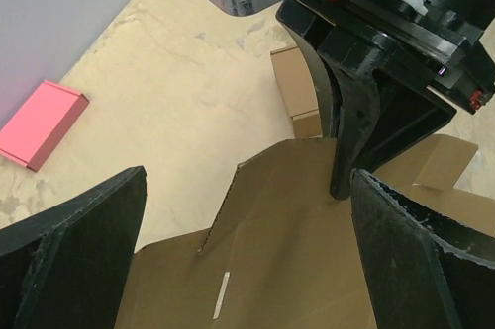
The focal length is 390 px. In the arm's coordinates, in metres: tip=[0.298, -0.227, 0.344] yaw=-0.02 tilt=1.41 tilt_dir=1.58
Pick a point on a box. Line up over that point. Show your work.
Box: pixel (273, 277)
Where the gripper would land: (260, 203)
Offset right in the image ≈ -0.004 m
Offset up in the image ≈ -0.021 m
Image right, in the arm's axes = (cos(yaw), sin(yaw)) = (cos(-0.02), sin(-0.02)) = (1.000, -0.020)
Image up, in the arm's axes = (-sin(yaw), cos(yaw)) = (0.020, 1.000)
Move = offset right × image right + offset up × image up = -0.004 × (1.000, -0.020) + (-0.021) × (0.020, 1.000) = (-0.004, -0.021) m
New position = tip + move = (0.298, -0.227) + (-0.004, -0.021) = (0.294, -0.248) m
Length of the move = √((-0.004)² + (-0.021)²) = 0.021 m
Already lined up (within 0.02 m)? 0.021 ≥ 0.02, so no
